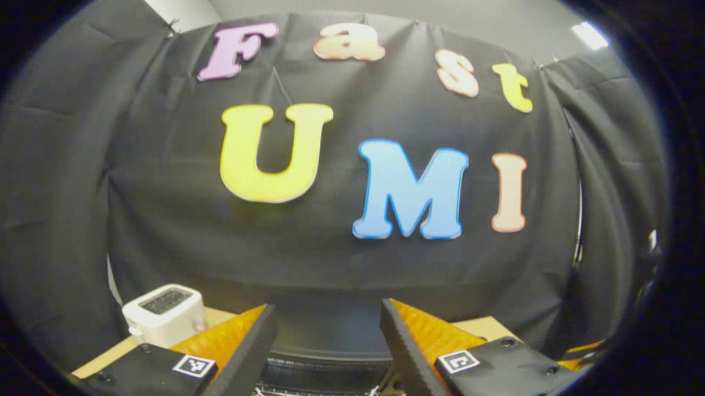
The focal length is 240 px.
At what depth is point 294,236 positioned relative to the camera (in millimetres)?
615

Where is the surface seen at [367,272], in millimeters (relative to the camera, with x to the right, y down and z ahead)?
(47, 240, 632)

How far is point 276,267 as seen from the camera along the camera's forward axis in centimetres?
60.5

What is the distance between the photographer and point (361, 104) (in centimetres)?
63.9

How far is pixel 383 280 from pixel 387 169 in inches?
14.23

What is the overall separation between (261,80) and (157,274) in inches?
33.57

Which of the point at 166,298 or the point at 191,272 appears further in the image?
the point at 191,272

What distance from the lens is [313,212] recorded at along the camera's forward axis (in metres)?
0.621

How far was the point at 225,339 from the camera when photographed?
8.3cm

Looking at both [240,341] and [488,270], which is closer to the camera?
[240,341]

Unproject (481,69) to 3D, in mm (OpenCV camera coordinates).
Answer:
(529, -565, 677)

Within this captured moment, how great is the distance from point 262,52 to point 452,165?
766 millimetres

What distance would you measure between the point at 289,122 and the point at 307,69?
8.90 inches

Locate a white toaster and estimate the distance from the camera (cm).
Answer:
(165, 312), 32.0 cm

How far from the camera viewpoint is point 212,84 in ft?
1.958

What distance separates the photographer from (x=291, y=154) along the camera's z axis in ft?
2.051

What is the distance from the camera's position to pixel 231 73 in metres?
0.613

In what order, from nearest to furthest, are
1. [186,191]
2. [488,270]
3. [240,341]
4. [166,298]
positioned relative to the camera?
[240,341] < [166,298] < [186,191] < [488,270]
